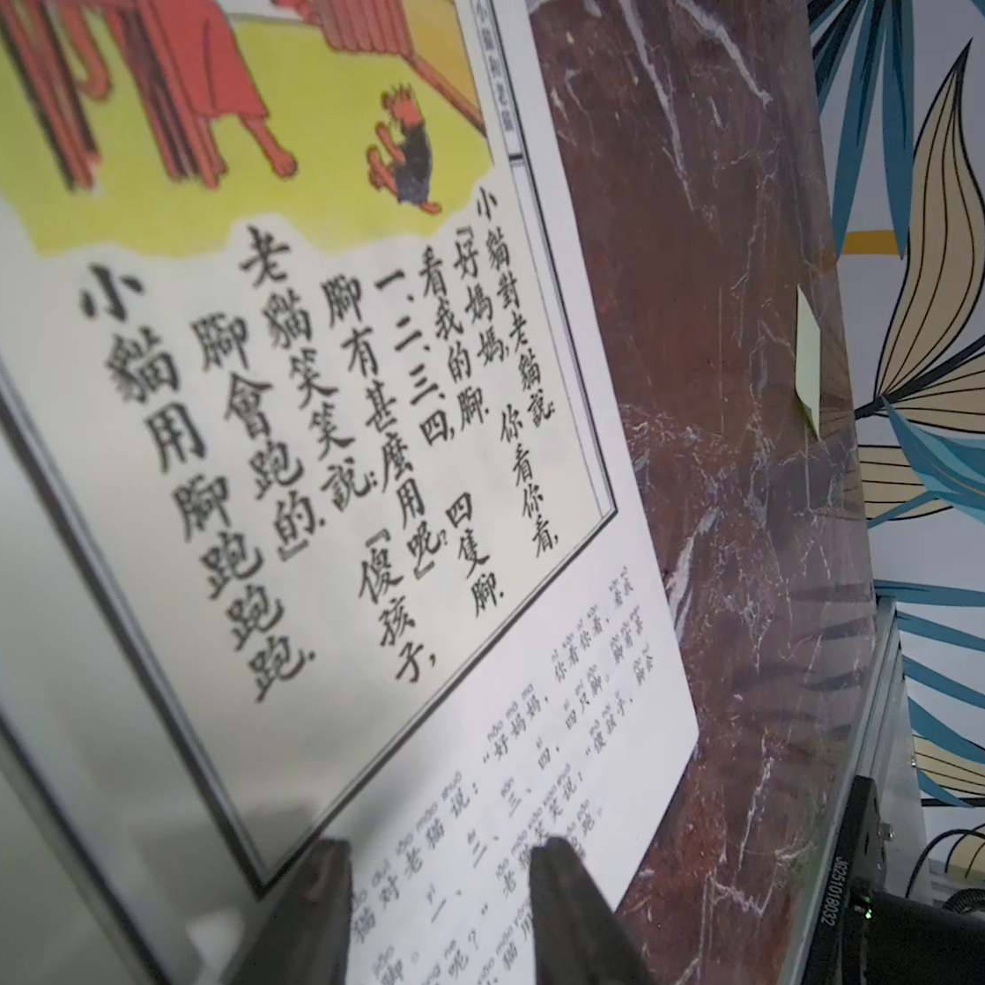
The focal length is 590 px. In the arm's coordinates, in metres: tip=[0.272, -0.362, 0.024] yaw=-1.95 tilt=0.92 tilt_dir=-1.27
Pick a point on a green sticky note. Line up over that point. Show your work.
Green sticky note: at (805, 314)
Going straight down, the gripper lands at: (374, 829)
Error right in the picture ~ 0.326 m
Error up in the picture ~ 0.179 m
Picture right, in the arm's axes = (cos(yaw), sin(yaw)) = (cos(-1.95), sin(-1.95)) = (-0.370, -0.929)
Picture up, in the arm's axes = (-sin(yaw), cos(yaw)) = (0.929, -0.370)
Move = error right * picture right + error up * picture up = 0.326 * (-0.370, -0.929) + 0.179 * (0.929, -0.370) = (0.046, -0.369) m
Goal = tip + move = (0.272, -0.362) + (0.046, -0.369) = (0.318, -0.731) m
Length of the move = sqrt(0.046**2 + (-0.369)**2) = 0.372 m
Already lined up (within 0.02 m)? 0.372 >= 0.02, so no
